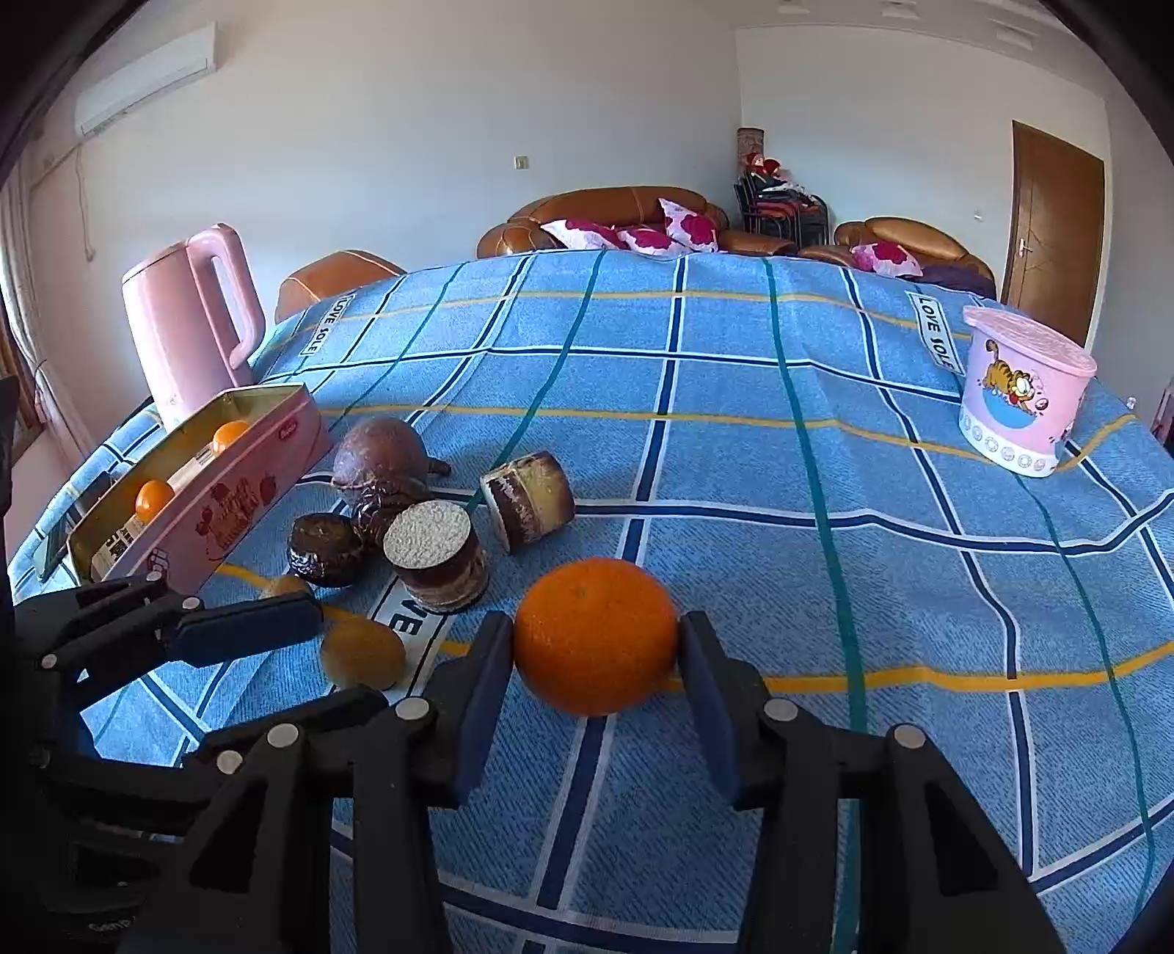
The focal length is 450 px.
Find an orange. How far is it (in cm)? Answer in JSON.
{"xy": [595, 635], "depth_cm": 10.6}
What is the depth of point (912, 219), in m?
2.37
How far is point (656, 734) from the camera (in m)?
0.12
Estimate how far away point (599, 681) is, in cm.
10.4
